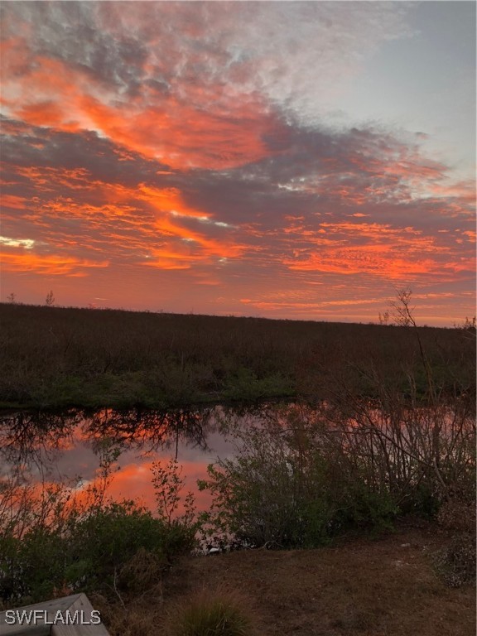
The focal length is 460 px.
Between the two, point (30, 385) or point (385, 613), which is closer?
point (385, 613)

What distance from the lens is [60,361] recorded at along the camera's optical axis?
16297 mm

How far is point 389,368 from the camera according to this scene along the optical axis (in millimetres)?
15305

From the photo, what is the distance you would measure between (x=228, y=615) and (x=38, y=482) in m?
5.84

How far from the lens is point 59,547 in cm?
478

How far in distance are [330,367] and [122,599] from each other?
464 centimetres

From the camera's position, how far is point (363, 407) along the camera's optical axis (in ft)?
21.6

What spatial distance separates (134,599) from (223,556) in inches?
56.4

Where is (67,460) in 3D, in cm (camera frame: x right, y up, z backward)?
(-370, -309, -990)

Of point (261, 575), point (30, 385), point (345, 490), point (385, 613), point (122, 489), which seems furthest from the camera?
point (30, 385)

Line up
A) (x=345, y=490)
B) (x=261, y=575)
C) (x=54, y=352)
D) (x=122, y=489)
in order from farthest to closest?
(x=54, y=352)
(x=122, y=489)
(x=345, y=490)
(x=261, y=575)

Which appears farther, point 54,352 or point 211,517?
point 54,352

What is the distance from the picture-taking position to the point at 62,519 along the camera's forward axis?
5133 millimetres

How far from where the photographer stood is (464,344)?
317 inches

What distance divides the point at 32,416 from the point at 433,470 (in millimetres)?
11351

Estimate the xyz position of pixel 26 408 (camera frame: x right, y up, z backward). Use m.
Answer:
(-6.51, -2.79, -14.08)

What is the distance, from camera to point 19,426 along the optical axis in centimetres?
1245

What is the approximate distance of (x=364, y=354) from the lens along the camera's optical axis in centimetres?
866

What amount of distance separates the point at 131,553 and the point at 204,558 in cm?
102

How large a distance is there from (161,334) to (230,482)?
18783 mm

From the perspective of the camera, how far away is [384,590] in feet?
14.6

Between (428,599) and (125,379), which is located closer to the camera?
(428,599)

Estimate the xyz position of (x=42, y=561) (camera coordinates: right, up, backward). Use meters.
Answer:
(-1.96, -2.44, -4.58)
